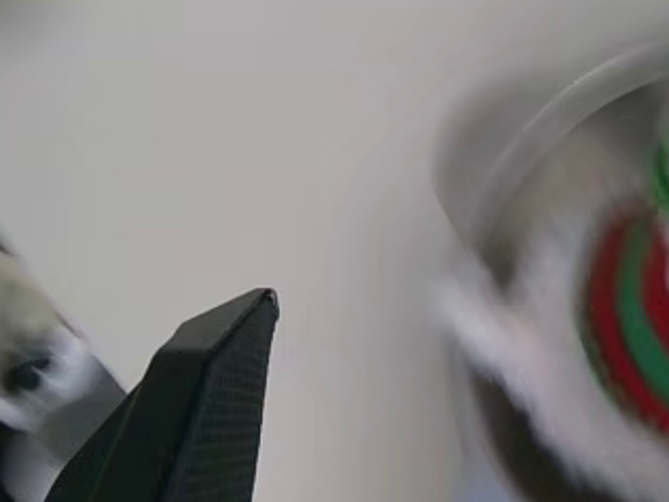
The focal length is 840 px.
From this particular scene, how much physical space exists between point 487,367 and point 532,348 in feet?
0.054

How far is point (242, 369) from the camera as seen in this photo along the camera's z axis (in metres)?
0.095

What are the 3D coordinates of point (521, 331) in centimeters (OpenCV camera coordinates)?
(5.3, 2.3, 23.5)

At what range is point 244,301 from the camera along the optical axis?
0.341 feet

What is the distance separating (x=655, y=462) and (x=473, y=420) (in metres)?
0.054

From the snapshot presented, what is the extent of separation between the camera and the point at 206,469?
0.263ft

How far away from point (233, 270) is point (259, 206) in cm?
2.6

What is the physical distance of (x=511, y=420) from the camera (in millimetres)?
233

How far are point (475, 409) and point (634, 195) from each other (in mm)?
76

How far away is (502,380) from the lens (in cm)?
23.7

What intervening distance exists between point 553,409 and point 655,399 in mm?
29

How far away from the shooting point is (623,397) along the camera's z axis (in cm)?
21.5

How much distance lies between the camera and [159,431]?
7.6 cm

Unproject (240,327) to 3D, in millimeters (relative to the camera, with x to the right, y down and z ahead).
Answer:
(-10, 8, 95)

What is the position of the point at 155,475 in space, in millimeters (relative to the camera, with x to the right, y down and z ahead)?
(-15, 19, 72)

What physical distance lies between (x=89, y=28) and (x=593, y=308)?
27.7cm

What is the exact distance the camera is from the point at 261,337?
102 millimetres

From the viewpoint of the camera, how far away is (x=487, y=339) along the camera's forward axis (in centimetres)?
24.1
